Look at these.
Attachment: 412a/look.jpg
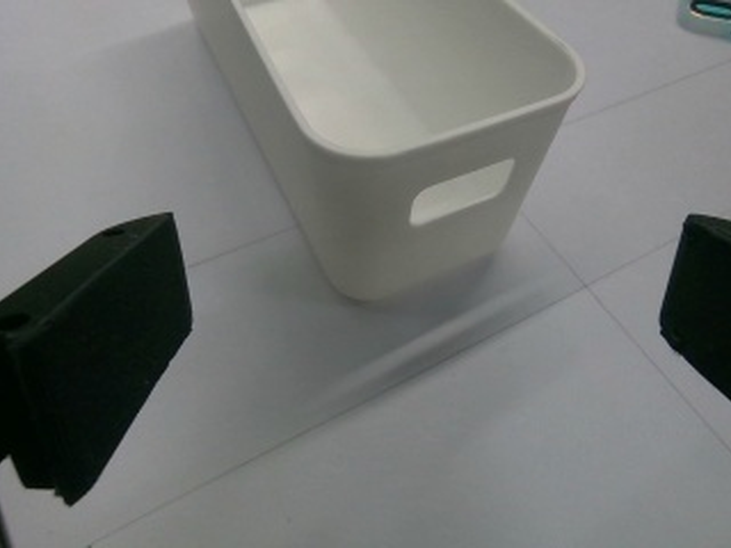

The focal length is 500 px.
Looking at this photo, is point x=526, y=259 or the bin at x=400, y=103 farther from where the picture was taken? the bin at x=400, y=103
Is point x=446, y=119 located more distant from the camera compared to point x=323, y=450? yes
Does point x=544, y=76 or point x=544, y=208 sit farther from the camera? point x=544, y=208
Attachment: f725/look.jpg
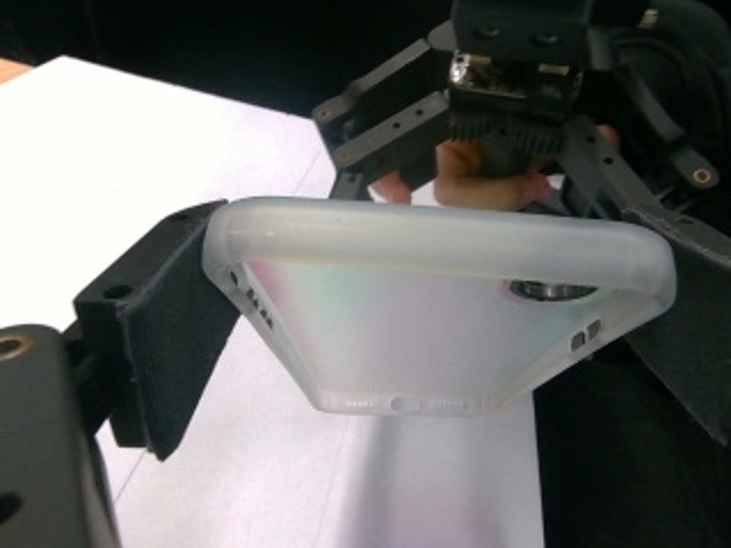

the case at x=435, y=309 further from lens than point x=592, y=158 no
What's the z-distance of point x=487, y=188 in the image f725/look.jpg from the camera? about 22.3 cm
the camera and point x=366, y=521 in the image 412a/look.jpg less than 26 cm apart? yes
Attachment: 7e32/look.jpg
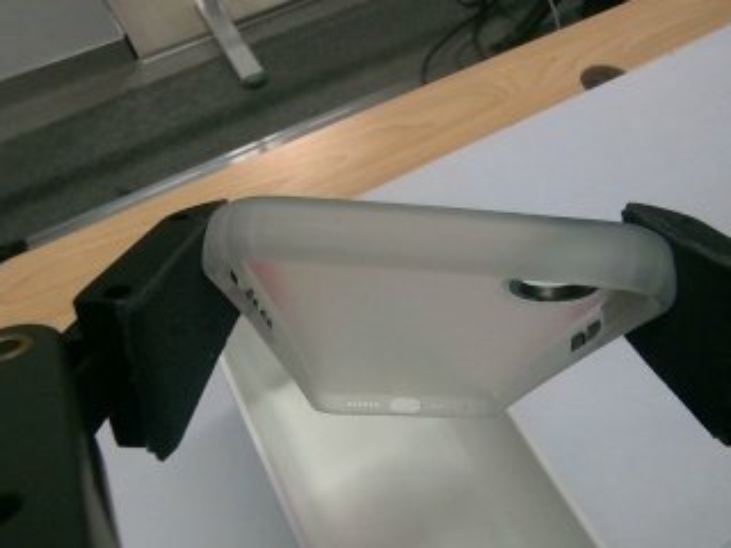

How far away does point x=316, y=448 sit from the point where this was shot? about 27.9 cm
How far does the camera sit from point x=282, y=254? about 8.0 cm
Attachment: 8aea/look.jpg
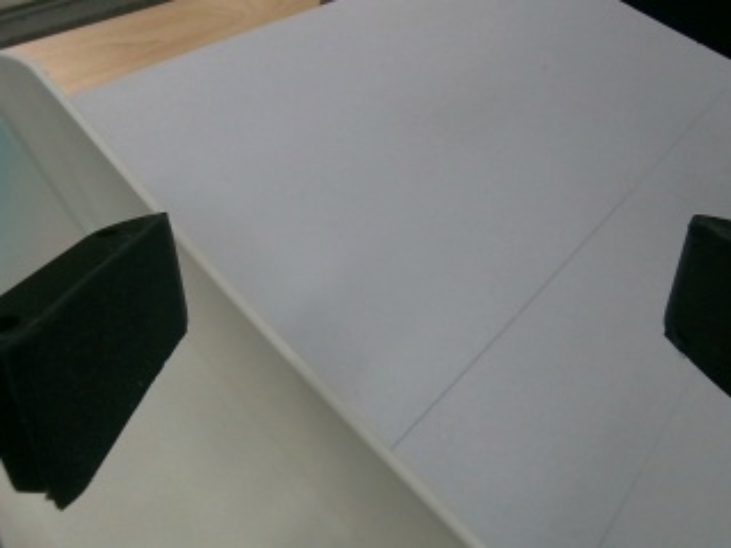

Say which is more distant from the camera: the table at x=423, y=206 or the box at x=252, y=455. the table
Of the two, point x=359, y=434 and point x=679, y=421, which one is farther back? point x=679, y=421
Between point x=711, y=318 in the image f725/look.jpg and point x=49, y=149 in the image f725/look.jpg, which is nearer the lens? point x=711, y=318 in the image f725/look.jpg
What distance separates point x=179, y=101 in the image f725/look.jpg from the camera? about 51.0 cm
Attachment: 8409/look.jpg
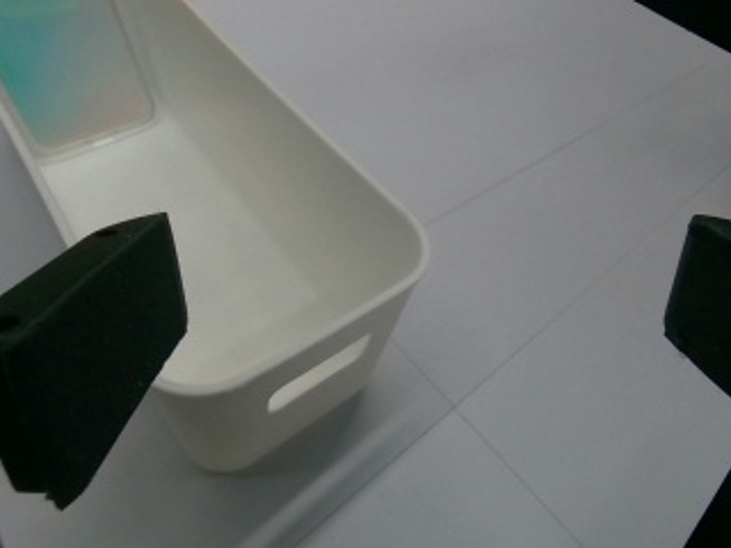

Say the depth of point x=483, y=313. about 26.8 cm
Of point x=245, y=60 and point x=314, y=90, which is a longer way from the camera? point x=314, y=90
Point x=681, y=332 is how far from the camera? about 8.4 cm
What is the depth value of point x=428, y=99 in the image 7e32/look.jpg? about 45.7 cm
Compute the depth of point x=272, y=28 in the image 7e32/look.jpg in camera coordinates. about 163.1 cm
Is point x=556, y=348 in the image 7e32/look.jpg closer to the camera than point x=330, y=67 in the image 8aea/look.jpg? yes
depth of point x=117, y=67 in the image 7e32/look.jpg about 156.6 cm
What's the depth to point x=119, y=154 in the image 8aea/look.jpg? about 30.6 cm
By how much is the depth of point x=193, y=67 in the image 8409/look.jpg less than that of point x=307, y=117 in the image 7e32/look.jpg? 114.3 cm
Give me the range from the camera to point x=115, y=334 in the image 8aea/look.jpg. about 7.3 cm
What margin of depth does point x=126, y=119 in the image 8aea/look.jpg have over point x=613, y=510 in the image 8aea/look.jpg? about 10.6 cm
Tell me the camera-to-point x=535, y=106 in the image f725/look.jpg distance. about 17.7 cm
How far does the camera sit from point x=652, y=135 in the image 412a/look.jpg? about 27.8 cm
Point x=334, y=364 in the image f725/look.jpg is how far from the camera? about 12.8 cm
